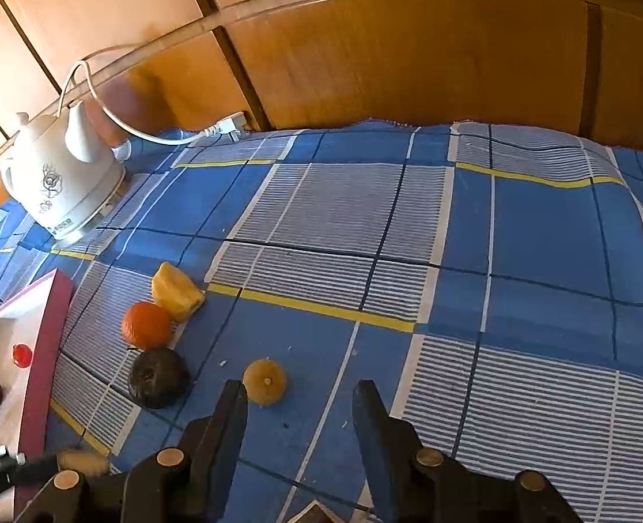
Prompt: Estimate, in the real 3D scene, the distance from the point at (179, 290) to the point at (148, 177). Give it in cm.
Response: 27.1 cm

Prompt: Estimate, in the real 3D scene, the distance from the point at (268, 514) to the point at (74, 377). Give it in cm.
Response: 21.5 cm

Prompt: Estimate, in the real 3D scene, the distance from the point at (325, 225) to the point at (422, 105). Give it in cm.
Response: 18.4 cm

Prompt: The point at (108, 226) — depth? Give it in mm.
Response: About 388 mm.

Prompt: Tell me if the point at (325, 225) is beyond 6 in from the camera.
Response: Yes

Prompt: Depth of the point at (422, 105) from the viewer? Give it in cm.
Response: Around 34.1 cm.

